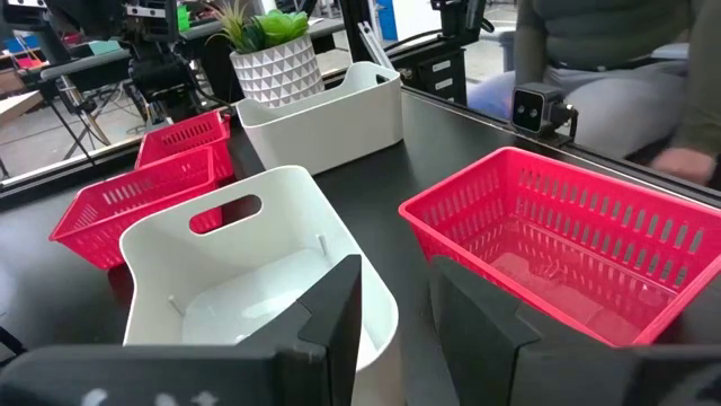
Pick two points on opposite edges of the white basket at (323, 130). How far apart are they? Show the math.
Physical size: about 20.8 cm
Edge pixels: (253, 145), (399, 97)
Size in pixels = sqrt((399 - 253)^2 + (145 - 97)^2) = 154 px
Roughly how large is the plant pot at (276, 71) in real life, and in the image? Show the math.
Physical size: about 13.1 cm
Edge pixels: (240, 83), (317, 64)
Size in pixels = sqrt((317 - 240)^2 + (83 - 64)^2) = 79 px
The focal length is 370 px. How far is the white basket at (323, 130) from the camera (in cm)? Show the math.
Depth = focal length * physical size / size in pixels = 370 * 20.8 / 154 = 50.0 cm
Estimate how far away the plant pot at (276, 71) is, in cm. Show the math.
Depth = focal length * physical size / size in pixels = 370 * 13.1 / 79 = 61.4 cm
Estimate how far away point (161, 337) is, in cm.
25.7
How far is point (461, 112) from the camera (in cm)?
57.6
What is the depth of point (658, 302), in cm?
25.0
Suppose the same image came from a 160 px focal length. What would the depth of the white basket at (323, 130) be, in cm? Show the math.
Depth = focal length * physical size / size in pixels = 160 * 20.8 / 154 = 21.6 cm
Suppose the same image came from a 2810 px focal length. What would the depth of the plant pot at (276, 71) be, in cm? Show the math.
Depth = focal length * physical size / size in pixels = 2810 * 13.1 / 79 = 466.0 cm
